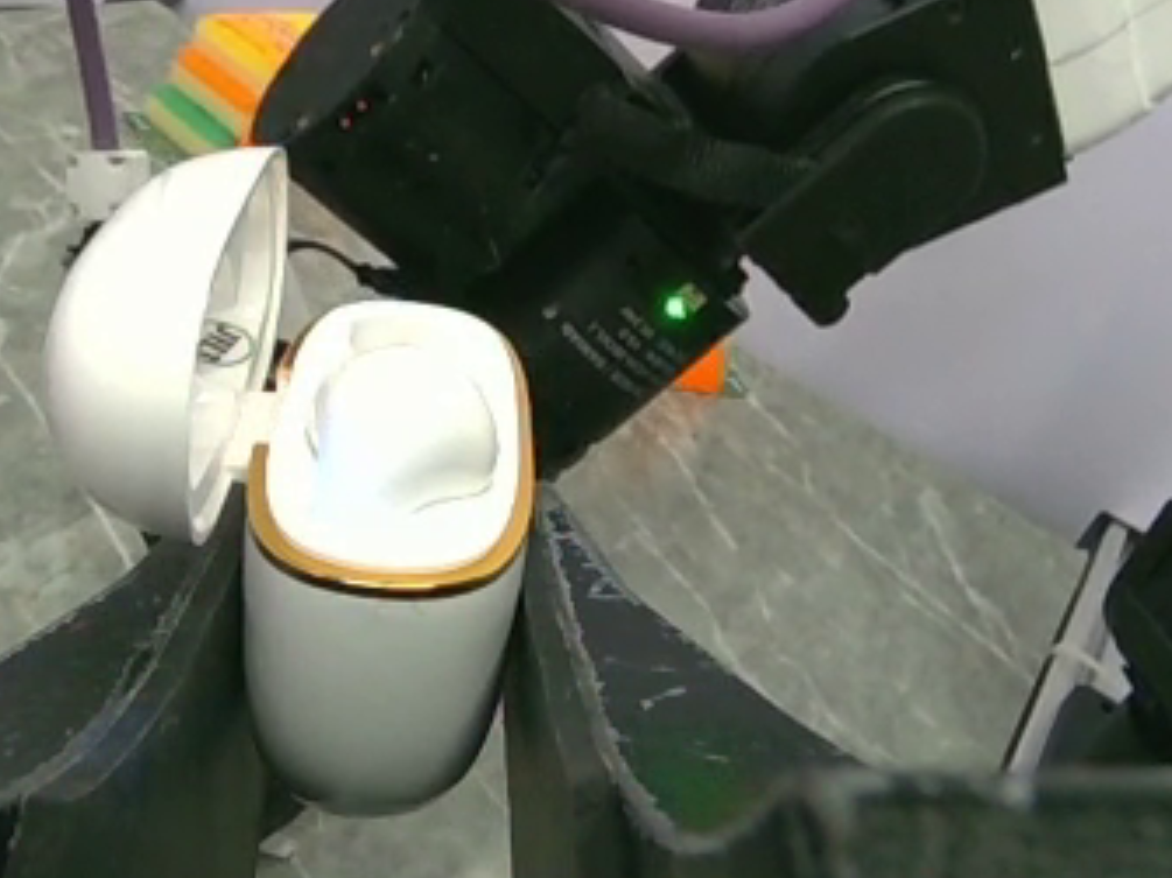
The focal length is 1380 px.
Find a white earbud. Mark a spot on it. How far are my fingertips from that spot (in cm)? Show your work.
Where the fingertips would meet: at (399, 507), depth ≈ 14.9 cm
White earbud: at (400, 425), depth ≈ 12.0 cm
Forward = object depth - fingertip depth = 12.0 - 14.9 = -2.9 cm
Right of the fingertips ≈ 0.1 cm
Down from the fingertips ≈ -1.1 cm
Total distance = sqrt(forward^2 + right^2 + down^2) = sqrt((-2.9)^2 + 0.1^2 + (-1.1)^2) = 3.1 cm
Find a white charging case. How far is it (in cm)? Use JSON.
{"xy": [376, 631], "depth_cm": 11.3}
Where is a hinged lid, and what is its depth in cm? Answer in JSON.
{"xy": [166, 309], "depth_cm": 12.1}
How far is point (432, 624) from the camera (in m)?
0.113
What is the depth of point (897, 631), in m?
0.607
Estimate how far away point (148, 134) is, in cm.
78.2
